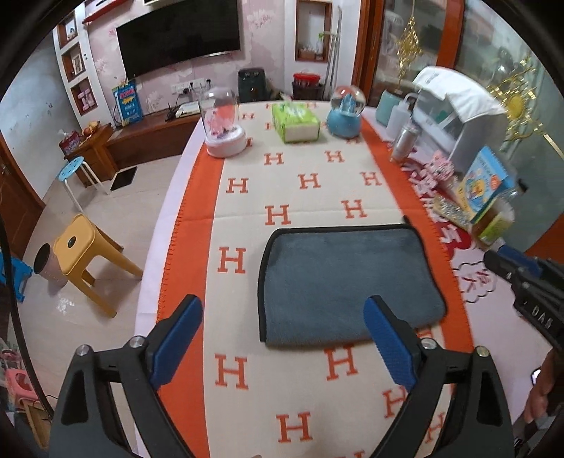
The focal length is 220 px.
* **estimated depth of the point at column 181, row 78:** 1430 mm.
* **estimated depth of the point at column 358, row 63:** 1043 mm.
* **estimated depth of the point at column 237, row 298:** 309 mm.
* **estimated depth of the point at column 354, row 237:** 357 mm.
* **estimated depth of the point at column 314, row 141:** 538 mm.
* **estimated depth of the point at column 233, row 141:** 477 mm.
